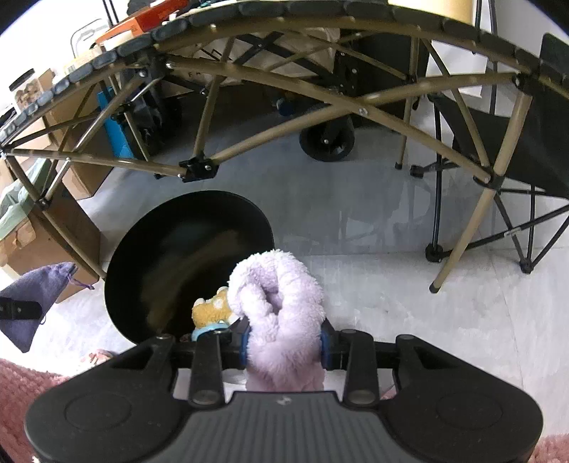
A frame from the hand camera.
Question: Of the point at (312, 315) and the point at (178, 253), is the latter farther from the camera? Yes or no?
Answer: Yes

Question: What's the spatial distance between the point at (394, 229) and the point at (234, 172)?
Answer: 0.508m

Question: Which is the more faraway one, the point at (364, 86) or the point at (185, 293)?
Answer: The point at (364, 86)

Question: please estimate depth for the point at (181, 83)
Answer: 0.638m

Question: what is distance of the point at (394, 229) to the camera
Answer: 0.611m

Question: Need depth of the point at (234, 172) from the camera.
Answer: 0.797m

Question: In the actual world, the point at (185, 293) is how far from the point at (312, 315)?
Answer: 0.384m

Question: Estimate, in the real 3D scene, the distance from the point at (181, 83) to the point at (364, 86).
Answer: 0.570m

